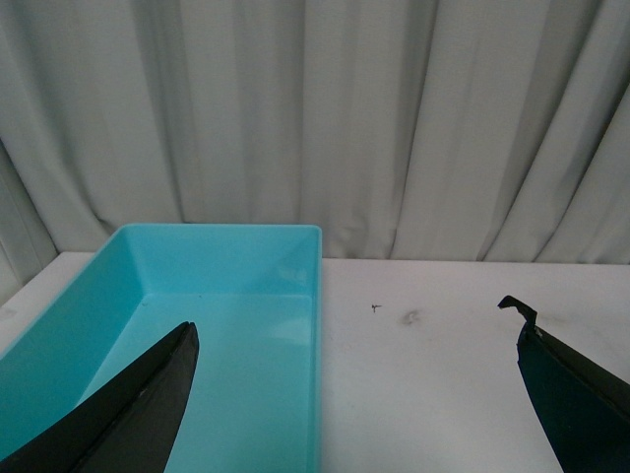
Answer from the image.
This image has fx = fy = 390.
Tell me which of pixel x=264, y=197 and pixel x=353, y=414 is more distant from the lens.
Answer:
pixel x=264, y=197
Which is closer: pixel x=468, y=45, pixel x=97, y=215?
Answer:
pixel x=468, y=45
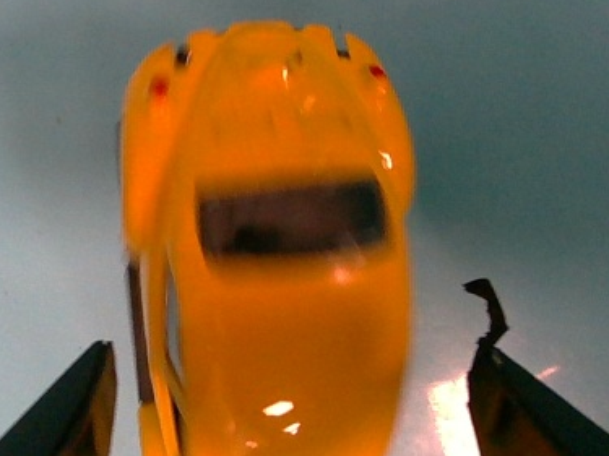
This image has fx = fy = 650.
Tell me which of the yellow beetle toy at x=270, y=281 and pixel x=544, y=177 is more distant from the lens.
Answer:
pixel x=544, y=177
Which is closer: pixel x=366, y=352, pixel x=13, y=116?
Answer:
pixel x=366, y=352
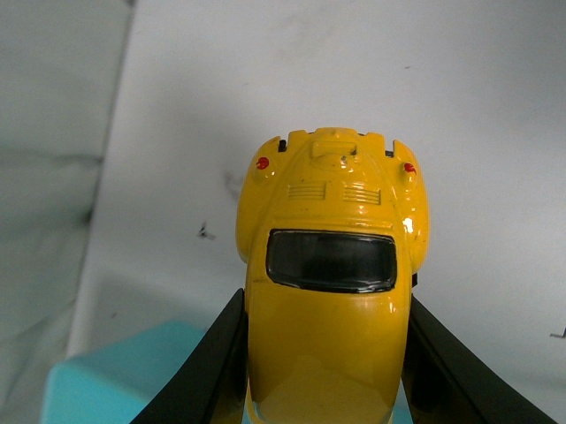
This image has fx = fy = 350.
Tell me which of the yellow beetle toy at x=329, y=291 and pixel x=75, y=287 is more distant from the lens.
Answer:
pixel x=75, y=287
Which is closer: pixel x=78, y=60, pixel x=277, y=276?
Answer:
pixel x=277, y=276
